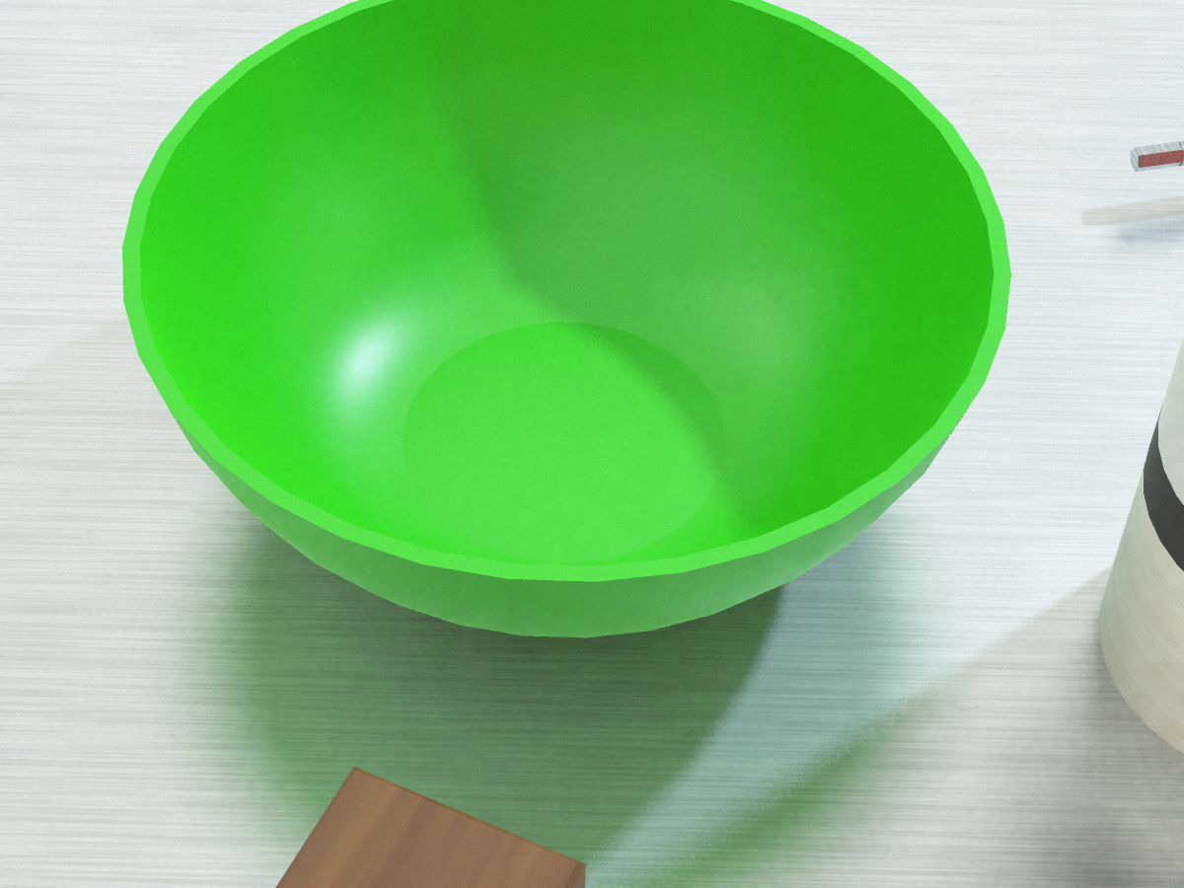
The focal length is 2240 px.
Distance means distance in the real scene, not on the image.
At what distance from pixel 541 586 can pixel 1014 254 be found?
17.4 cm

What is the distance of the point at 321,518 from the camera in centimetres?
34.7

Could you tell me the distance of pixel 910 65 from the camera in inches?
20.23

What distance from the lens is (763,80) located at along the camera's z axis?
17.34 inches

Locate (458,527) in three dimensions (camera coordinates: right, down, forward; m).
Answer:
(-0.025, 0.015, 0.415)

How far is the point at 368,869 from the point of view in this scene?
1.043ft

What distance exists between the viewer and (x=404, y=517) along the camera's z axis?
41.5 cm

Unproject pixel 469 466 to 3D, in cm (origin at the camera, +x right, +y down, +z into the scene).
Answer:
(-2.3, 0.4, 42.5)

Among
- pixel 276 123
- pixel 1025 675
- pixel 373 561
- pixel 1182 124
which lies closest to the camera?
pixel 373 561

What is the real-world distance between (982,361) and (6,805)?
0.180 meters

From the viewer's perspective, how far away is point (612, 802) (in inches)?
14.99

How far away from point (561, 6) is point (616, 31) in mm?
12

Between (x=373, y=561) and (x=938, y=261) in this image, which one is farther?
(x=938, y=261)

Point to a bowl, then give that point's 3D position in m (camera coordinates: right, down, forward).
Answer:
(565, 300), at (-0.005, -0.029, 0.454)

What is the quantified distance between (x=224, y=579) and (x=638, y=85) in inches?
5.11

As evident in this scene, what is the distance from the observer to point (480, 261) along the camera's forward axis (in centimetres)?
45.4

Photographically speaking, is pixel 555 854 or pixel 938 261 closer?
pixel 555 854

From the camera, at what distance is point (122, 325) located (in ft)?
1.488
